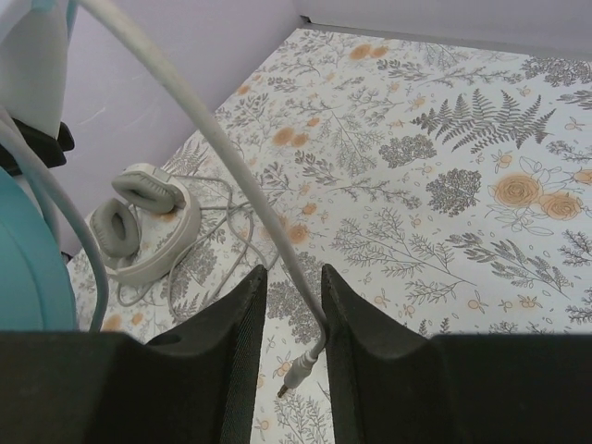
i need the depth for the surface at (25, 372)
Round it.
~3 centimetres
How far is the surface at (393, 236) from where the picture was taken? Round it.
~40 centimetres
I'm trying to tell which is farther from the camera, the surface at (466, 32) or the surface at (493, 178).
The surface at (466, 32)
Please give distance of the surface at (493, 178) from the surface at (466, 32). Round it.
~27 centimetres
